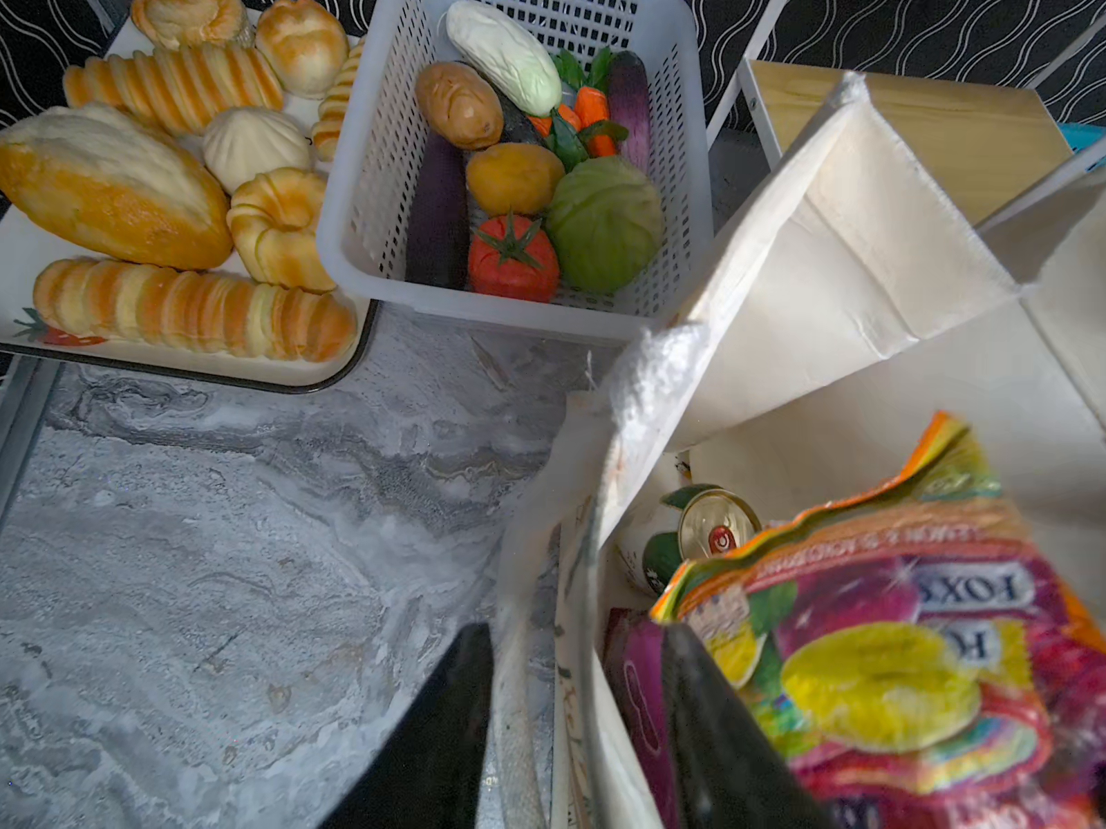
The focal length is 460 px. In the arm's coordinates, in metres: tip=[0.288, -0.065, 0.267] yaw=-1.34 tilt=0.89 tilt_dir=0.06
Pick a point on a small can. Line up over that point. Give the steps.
Small can: at (704, 522)
Going straight down, the gripper lands at: (502, 618)
Error right in the picture ≈ 0.106 m
Error up in the picture ≈ 0.048 m
Picture right, in the arm's axes = (cos(yaw), sin(yaw)) = (cos(-1.34), sin(-1.34)) = (0.229, -0.973)
Picture up, in the arm's axes = (-sin(yaw), cos(yaw)) = (0.973, 0.229)
Move = error right · picture right + error up · picture up = 0.106 · (0.229, -0.973) + 0.048 · (0.973, 0.229) = (0.071, -0.092) m
New position = tip + move = (0.288, -0.065) + (0.071, -0.092) = (0.359, -0.157) m
Distance to move = √(0.071² + (-0.092)²) = 0.116 m
Lined up to begin with (within 0.02 m)? 0.116 ≥ 0.02, so no
